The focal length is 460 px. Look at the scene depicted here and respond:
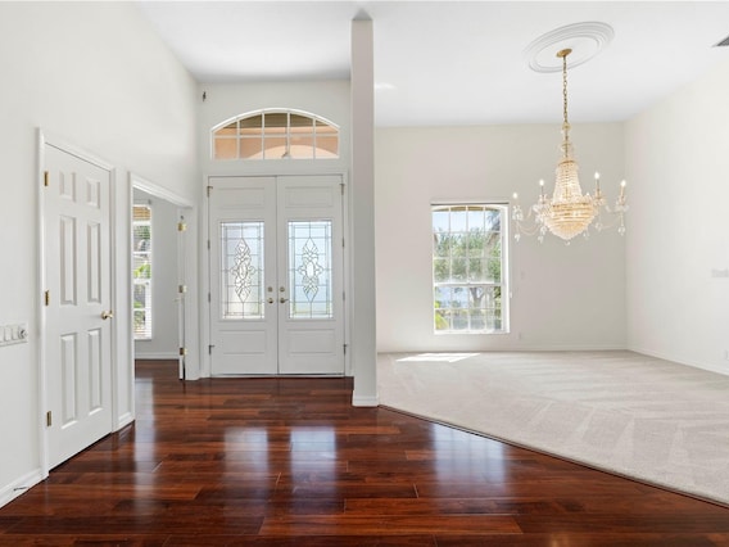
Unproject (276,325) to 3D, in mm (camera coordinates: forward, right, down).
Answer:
(5578, -1086, 640)

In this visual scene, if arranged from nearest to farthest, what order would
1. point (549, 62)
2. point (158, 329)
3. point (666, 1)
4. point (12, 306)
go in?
point (12, 306) → point (666, 1) → point (549, 62) → point (158, 329)

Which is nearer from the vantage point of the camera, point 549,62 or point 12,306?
point 12,306

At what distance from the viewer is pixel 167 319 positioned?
705cm

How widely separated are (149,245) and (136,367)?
194 centimetres

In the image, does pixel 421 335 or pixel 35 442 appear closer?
pixel 35 442

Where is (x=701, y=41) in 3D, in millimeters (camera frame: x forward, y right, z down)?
(4983, 3563, -2454)

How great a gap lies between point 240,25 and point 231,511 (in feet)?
13.9

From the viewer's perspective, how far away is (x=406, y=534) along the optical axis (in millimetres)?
2146

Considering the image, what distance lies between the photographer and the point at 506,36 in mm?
4742

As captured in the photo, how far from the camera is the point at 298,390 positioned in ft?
16.0

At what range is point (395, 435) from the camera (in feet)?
11.4

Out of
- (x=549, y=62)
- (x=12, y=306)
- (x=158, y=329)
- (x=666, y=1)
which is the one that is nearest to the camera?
(x=12, y=306)

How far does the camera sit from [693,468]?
2892 mm

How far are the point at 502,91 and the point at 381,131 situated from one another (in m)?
2.02

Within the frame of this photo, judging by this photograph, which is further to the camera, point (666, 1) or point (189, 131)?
point (189, 131)

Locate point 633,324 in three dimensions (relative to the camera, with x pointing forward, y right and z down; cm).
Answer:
(727, 417, 79)

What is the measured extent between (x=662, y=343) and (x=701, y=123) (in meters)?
2.98

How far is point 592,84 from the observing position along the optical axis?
5.97m

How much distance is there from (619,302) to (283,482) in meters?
6.59

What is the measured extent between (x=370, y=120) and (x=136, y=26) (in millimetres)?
2284

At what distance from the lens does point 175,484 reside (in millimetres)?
2633

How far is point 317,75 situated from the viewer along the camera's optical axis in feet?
18.0
